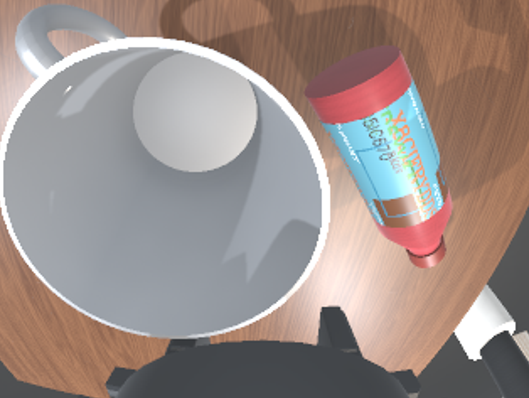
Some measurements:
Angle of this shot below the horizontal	60 degrees
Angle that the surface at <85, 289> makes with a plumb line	3 degrees
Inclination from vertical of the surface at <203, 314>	3 degrees
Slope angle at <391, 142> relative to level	10 degrees
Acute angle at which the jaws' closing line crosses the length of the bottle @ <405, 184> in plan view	57 degrees
